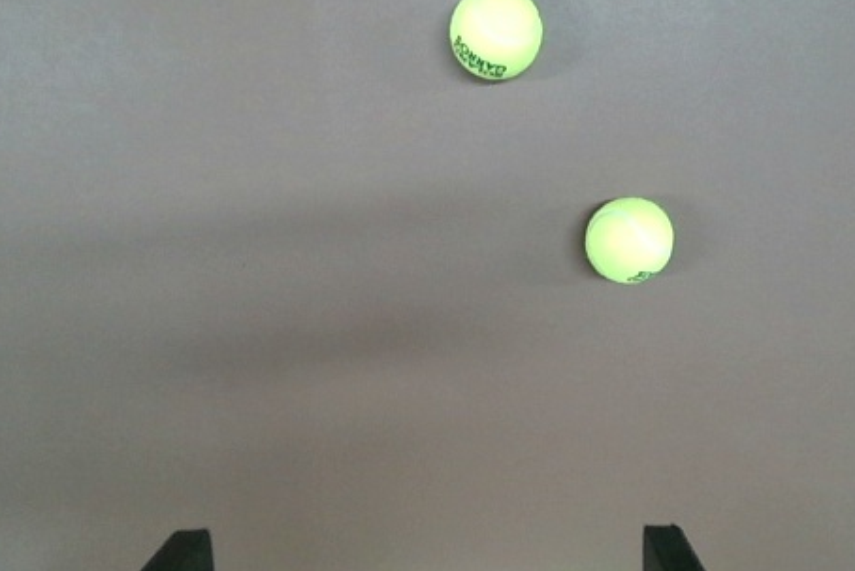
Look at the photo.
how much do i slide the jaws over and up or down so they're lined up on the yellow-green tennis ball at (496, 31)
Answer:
Right: 0.028 metres, up: 0.189 metres
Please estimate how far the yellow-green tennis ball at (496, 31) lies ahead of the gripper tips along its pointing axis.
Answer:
0.375 metres
